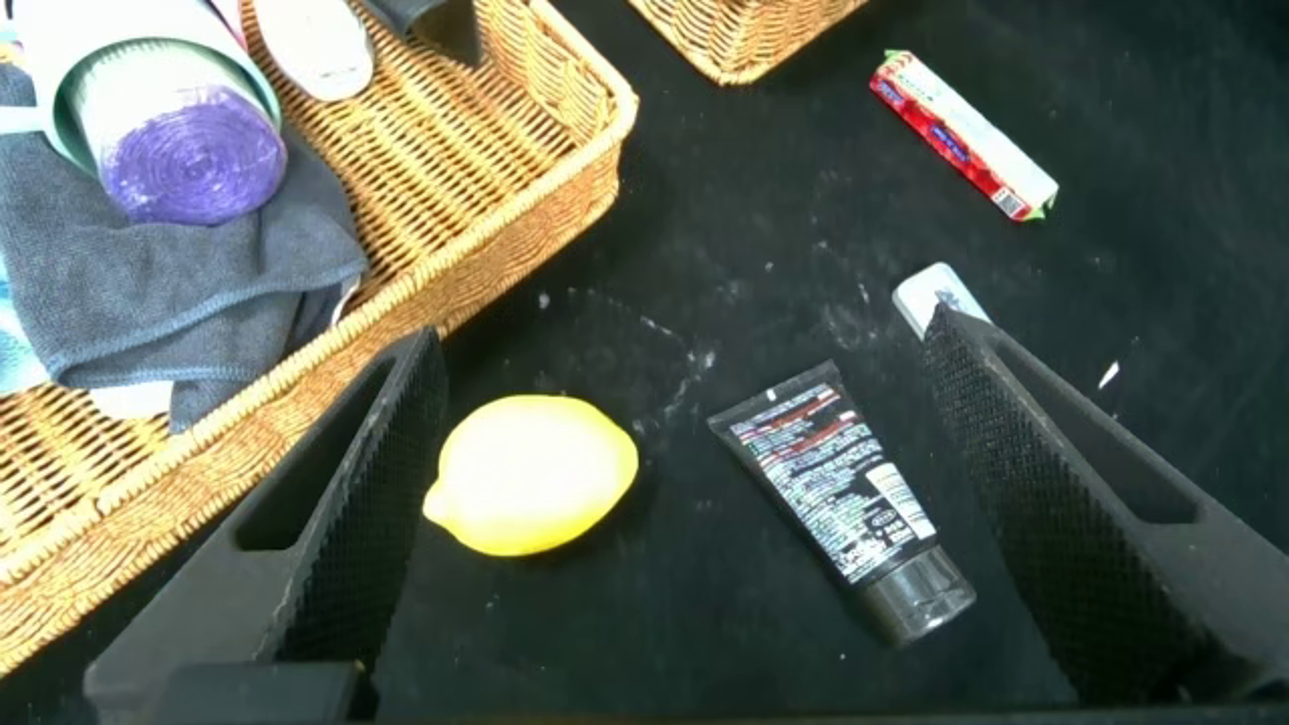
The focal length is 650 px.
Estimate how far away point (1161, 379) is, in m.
0.37
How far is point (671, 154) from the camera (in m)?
0.38
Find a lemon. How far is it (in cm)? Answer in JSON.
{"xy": [532, 472], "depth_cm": 25.5}
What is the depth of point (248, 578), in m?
0.07
